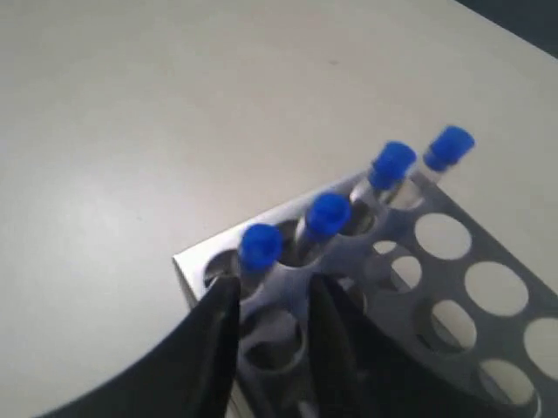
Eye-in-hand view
Would the hand remain short of the blue cap at column 454, row 143 following a 0.1 m forward move along its axis? Yes or no? -> No.
Is the gripper to the left of the blue cap at column 454, row 143 in the image? Yes or no? -> Yes.
The blue cap at column 454, row 143 relative to the end effector axis, up/down, as seen from the wrist camera in m? No need to be exact. -> 0.03 up
